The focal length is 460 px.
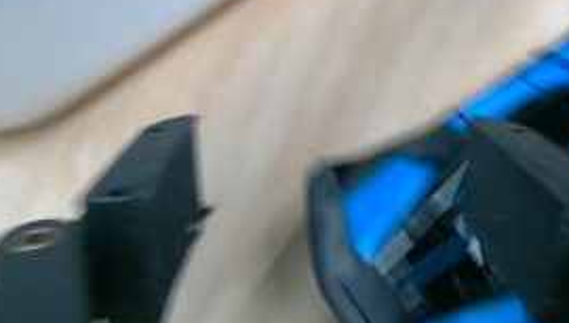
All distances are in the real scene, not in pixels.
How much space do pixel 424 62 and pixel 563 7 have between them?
0.228 ft

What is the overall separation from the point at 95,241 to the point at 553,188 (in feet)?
0.24

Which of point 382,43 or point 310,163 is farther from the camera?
point 382,43

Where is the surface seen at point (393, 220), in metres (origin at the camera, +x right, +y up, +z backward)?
(0.027, -0.015, -0.115)

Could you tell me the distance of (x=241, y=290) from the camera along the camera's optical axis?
0.13 meters

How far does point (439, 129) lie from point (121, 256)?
7.8 cm

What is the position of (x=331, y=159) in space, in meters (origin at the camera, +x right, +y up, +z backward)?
(0.016, 0.001, -0.151)

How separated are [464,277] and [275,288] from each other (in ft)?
0.17

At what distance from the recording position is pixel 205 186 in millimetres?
147

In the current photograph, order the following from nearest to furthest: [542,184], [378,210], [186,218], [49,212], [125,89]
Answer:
[542,184] → [186,218] → [378,210] → [49,212] → [125,89]

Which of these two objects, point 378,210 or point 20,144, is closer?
point 378,210

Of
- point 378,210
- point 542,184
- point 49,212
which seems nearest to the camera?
point 542,184

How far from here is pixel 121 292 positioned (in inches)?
3.02

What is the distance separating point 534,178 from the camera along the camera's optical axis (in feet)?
0.24

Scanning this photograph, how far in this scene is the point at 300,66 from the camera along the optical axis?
17.0 cm

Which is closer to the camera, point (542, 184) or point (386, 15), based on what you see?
point (542, 184)

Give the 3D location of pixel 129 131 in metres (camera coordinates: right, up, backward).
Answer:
(-0.052, 0.010, -0.157)

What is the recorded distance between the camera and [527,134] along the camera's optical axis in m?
0.09

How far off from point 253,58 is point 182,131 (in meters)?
0.08

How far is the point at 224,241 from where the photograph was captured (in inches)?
5.43

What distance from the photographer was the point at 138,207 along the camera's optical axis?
0.07 meters

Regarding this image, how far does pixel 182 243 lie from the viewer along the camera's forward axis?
90 mm

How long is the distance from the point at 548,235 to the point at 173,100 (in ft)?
0.42
